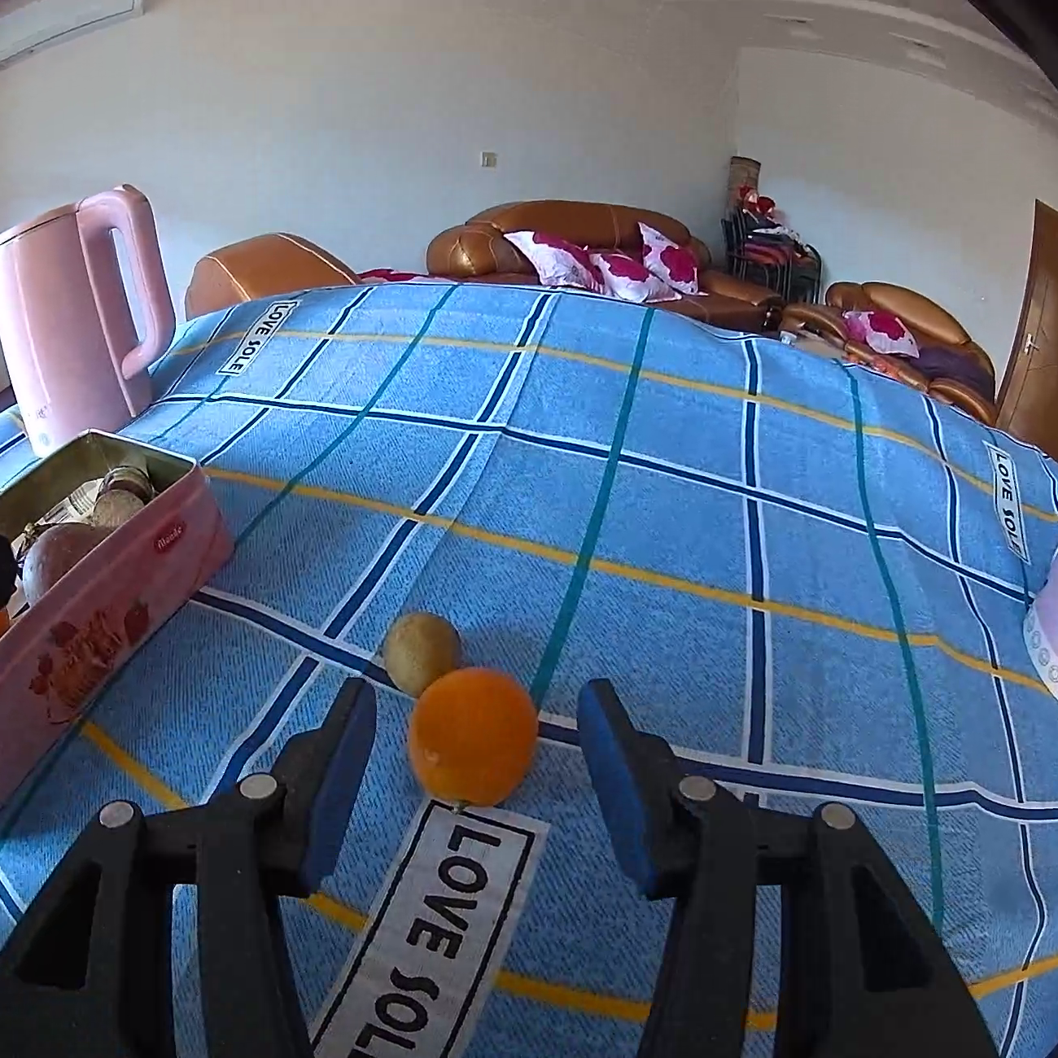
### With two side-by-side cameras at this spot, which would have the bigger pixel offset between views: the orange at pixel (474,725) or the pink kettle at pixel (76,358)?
the orange

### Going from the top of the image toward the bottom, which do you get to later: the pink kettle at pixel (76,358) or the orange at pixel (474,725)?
the orange

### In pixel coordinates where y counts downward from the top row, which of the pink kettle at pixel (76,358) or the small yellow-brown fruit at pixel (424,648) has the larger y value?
the small yellow-brown fruit

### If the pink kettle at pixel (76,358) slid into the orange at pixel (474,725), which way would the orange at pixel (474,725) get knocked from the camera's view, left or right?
right

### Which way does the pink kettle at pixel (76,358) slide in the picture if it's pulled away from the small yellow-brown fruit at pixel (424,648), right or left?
left

